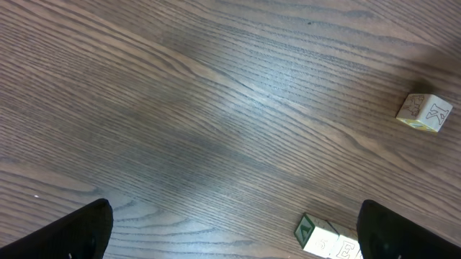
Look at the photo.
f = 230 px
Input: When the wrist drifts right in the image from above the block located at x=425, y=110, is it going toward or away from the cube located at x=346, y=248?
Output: away from
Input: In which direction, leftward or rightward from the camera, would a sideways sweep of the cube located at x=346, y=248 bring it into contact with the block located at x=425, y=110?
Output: rightward
